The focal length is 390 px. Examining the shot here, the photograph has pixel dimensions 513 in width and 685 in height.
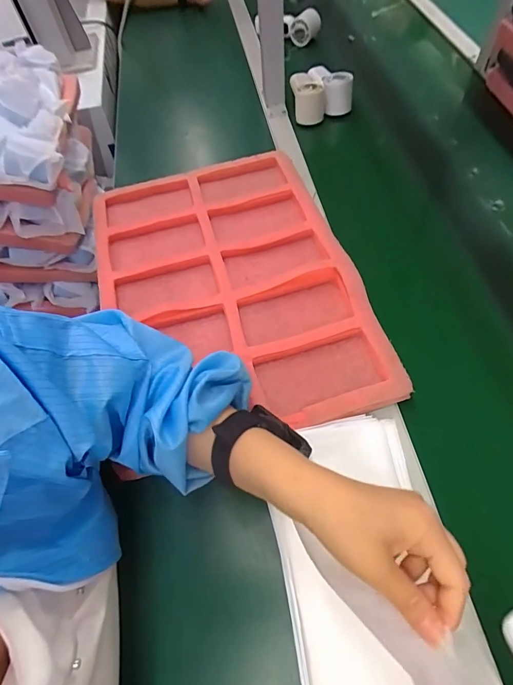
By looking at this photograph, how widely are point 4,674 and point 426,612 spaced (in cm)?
24.8

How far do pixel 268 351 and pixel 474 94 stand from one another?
2.720ft

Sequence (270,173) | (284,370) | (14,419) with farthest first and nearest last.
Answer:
1. (270,173)
2. (284,370)
3. (14,419)

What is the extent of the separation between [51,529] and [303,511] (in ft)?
0.566

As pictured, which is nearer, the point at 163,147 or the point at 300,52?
the point at 300,52

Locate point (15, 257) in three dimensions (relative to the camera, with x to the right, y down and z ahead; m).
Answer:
(-0.389, -0.137, 0.626)

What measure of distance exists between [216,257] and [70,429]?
35.4 centimetres

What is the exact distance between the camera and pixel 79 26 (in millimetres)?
825

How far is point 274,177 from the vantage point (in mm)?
621

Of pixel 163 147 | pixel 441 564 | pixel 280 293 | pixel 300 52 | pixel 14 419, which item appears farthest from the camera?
pixel 163 147

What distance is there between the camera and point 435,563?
0.819 ft

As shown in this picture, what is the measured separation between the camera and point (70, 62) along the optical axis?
826 millimetres

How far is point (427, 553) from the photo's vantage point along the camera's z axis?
9.90 inches

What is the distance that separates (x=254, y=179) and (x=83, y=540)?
555 mm

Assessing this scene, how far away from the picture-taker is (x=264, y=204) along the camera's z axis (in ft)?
2.008

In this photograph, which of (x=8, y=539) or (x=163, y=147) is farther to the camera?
(x=163, y=147)

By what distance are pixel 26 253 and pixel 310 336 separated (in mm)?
482

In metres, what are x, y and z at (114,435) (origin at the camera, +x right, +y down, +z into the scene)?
(-0.127, 0.083, 0.347)

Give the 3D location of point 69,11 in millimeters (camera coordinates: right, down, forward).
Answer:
(-381, -674, 791)

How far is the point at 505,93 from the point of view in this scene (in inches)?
29.33

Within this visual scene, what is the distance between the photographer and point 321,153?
2.767ft

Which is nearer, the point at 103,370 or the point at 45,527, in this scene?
the point at 45,527

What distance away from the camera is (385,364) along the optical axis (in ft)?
1.460
